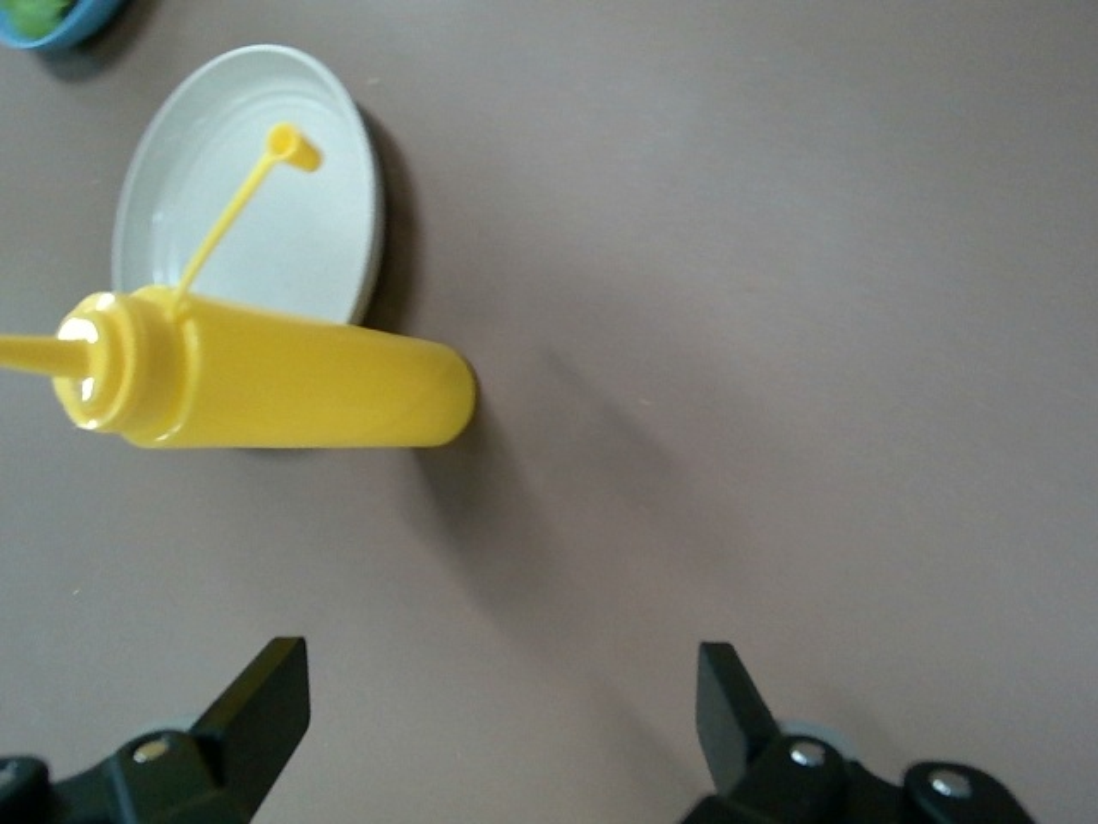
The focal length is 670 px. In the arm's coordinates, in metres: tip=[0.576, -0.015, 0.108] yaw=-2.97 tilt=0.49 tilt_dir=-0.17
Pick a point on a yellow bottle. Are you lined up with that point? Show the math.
Yellow bottle: pixel (165, 368)
Spot straight below the gripper: (646, 576)
Gap right in the picture: about -0.082 m
Gap up in the picture: about 0.073 m
Picture right, in the arm's axes = (cos(yaw), sin(yaw)) = (cos(-2.97), sin(-2.97)) = (-0.985, -0.171)
Picture up, in the arm's axes = (-sin(yaw), cos(yaw)) = (0.171, -0.985)
Move = gap right * picture right + gap up * picture up = -0.082 * (-0.985, -0.171) + 0.073 * (0.171, -0.985) = (0.093, -0.058) m
Goal = tip + move = (0.576, -0.015) + (0.093, -0.058) = (0.669, -0.073) m
Distance to move = sqrt(0.093^2 + (-0.058)^2) = 0.110 m
Lined up (within 0.02 m)? 0.110 >= 0.02, so no
